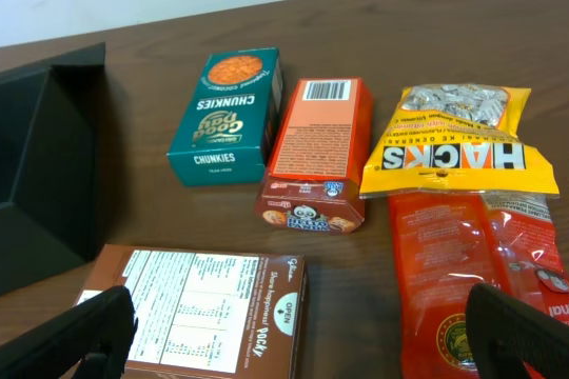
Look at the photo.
How much jaw opening does the brown box seen at (x=310, y=200) require?
7.0cm
